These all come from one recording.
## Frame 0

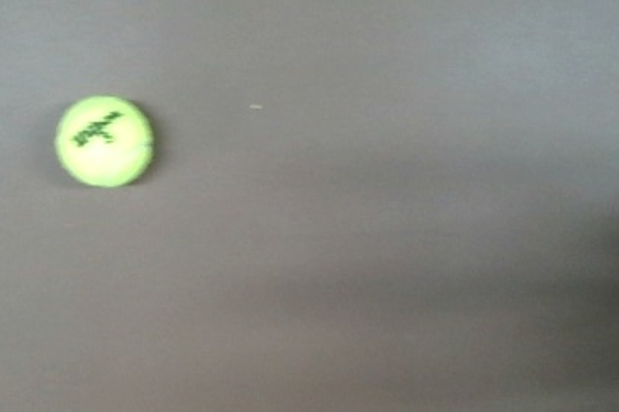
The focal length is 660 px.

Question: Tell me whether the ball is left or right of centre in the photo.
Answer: left

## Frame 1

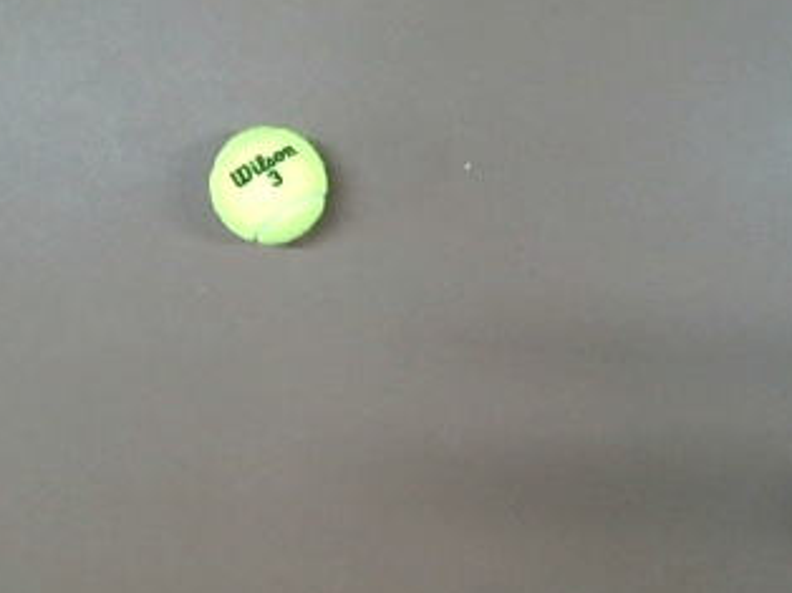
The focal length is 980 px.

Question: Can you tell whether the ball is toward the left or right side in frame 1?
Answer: left

